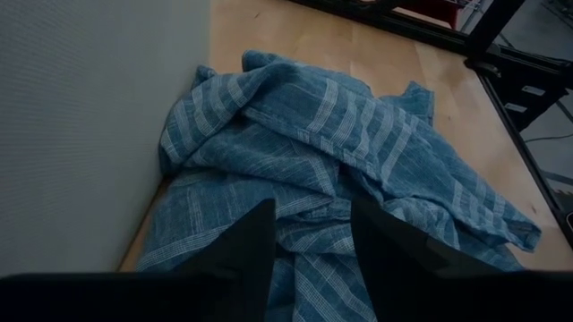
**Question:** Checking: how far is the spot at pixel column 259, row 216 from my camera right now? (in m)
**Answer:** It's roughly 0.089 meters from the lens.

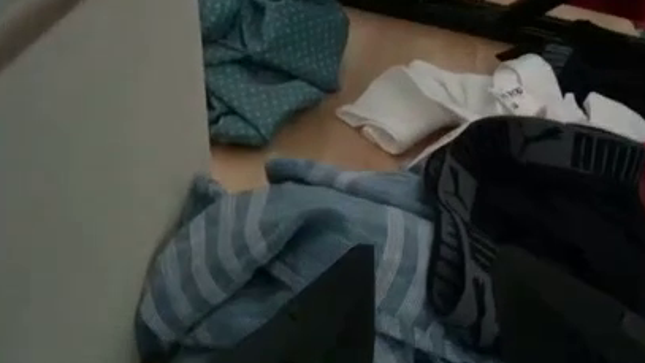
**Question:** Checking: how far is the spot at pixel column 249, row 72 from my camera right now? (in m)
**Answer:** It's roughly 0.450 meters from the lens.

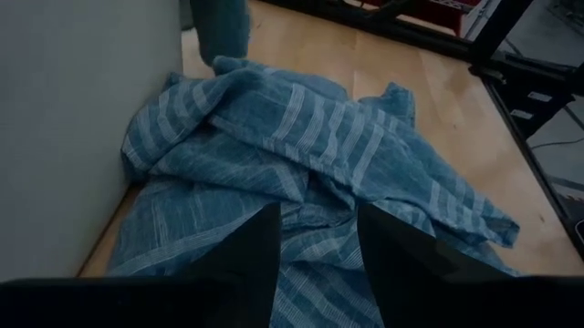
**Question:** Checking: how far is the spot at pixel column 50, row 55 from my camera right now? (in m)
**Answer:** It's roughly 0.123 meters from the lens.

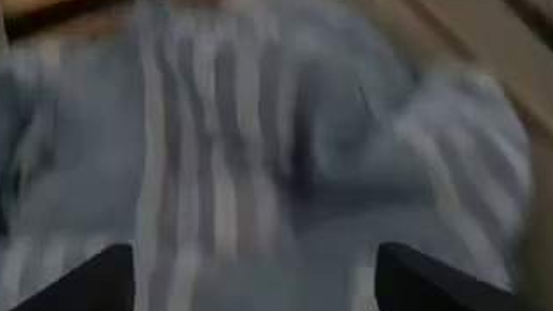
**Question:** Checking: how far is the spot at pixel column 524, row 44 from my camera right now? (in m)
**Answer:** It's roughly 1.440 meters from the lens.

